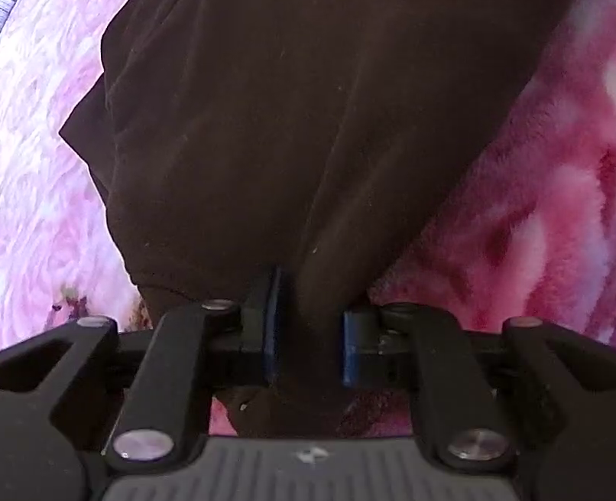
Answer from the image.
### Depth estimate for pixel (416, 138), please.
11.7 centimetres

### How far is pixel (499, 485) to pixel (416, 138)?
7.8 centimetres

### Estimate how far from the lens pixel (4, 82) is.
57.7 centimetres

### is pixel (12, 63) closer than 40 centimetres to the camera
no

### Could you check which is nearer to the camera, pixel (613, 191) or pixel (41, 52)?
pixel (613, 191)

